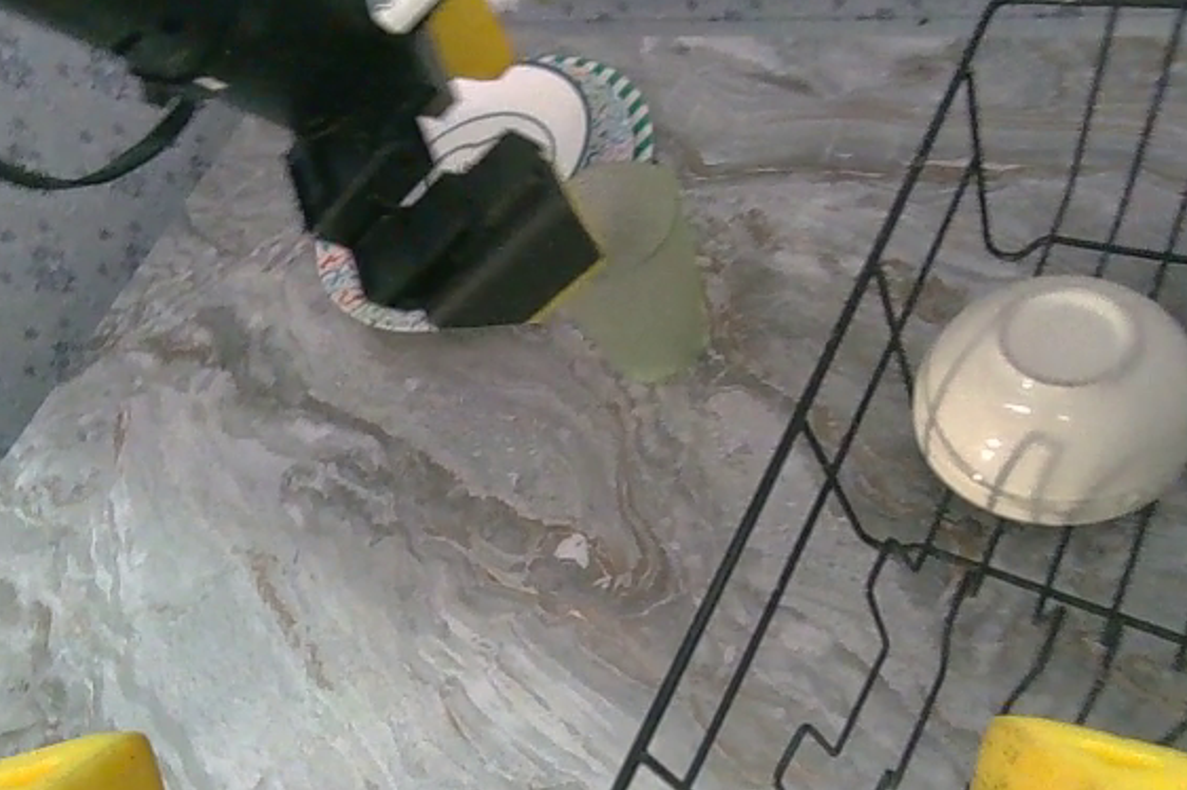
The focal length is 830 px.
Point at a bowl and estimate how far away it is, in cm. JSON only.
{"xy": [1059, 393], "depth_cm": 32.0}
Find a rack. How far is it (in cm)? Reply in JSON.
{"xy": [1097, 626], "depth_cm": 35.7}
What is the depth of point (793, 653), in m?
0.40
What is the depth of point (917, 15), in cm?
57.2
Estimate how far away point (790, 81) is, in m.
0.57
